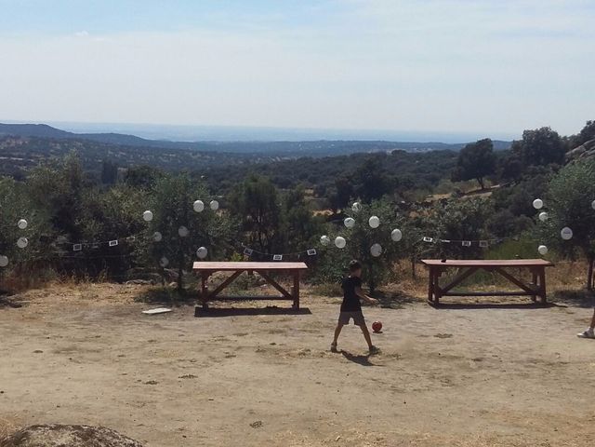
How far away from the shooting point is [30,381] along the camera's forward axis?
7.91 metres

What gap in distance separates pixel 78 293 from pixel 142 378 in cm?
674

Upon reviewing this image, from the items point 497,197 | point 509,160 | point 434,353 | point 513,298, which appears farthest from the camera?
point 509,160

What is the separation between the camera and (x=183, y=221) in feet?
48.7

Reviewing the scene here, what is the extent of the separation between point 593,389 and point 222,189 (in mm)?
47704

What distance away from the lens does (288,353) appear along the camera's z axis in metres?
9.55

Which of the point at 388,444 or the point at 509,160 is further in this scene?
the point at 509,160

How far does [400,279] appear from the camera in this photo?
16812 mm

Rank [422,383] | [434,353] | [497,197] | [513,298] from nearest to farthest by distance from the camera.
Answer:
1. [422,383]
2. [434,353]
3. [513,298]
4. [497,197]

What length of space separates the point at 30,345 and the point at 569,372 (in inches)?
303

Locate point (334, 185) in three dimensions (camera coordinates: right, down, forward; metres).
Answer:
(3.08, -3.16, 55.12)

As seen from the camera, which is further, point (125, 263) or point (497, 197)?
point (497, 197)

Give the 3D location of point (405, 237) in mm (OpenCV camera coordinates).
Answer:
(2480, 309, 15039)

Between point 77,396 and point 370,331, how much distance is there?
208 inches

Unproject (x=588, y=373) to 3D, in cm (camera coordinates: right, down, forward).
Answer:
(382, 197, 862)

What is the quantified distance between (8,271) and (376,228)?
27.1ft

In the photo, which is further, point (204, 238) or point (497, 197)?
point (497, 197)

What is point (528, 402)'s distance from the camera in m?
7.46

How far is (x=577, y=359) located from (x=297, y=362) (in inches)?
157

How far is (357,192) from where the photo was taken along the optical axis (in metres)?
46.6

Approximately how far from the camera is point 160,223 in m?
14.8

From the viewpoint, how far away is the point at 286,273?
19.8 metres

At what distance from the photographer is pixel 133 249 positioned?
19.3m
